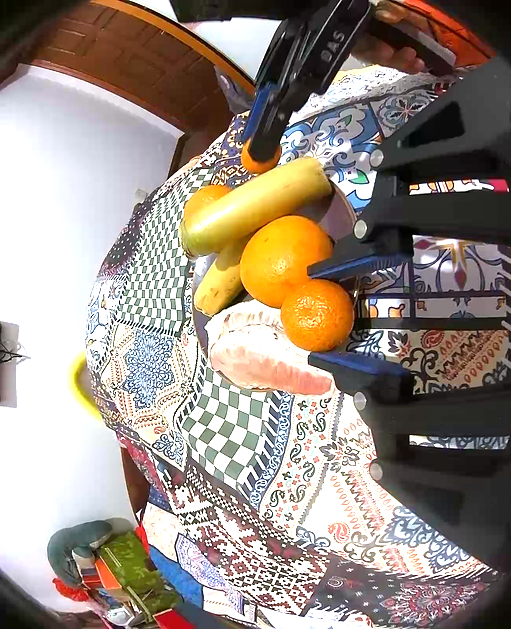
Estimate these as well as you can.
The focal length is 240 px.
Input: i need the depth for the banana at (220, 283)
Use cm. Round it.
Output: 21
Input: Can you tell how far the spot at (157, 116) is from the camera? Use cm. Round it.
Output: 145
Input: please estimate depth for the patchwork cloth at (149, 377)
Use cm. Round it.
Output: 32
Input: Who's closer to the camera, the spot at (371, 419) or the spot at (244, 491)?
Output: spot at (371, 419)
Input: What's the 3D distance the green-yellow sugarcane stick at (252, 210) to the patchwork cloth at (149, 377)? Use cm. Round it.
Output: 28
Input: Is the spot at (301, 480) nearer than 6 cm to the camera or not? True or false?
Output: False.
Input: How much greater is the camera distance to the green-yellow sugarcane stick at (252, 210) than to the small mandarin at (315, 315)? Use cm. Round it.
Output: 4
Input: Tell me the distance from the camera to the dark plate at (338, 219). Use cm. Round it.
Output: 15
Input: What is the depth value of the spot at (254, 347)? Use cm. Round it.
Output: 14
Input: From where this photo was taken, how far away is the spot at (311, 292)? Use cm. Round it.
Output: 11
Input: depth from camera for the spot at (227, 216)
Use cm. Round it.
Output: 15
